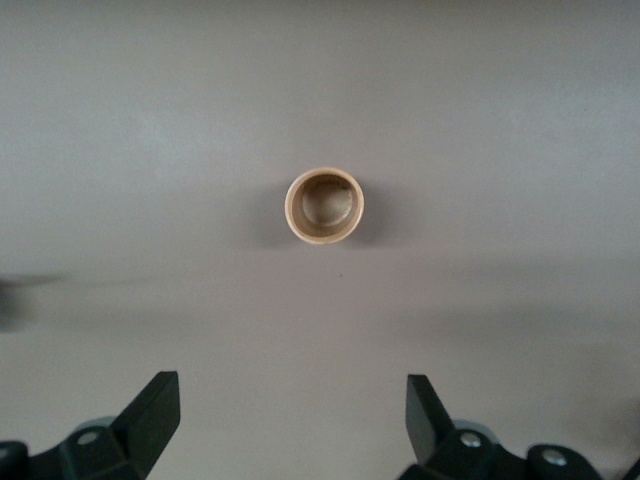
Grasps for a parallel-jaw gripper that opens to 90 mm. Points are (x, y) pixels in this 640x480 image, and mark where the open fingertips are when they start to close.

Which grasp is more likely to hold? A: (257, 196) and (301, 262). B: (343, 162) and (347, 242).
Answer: B

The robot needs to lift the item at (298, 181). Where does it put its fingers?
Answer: [[296, 175], [355, 231]]

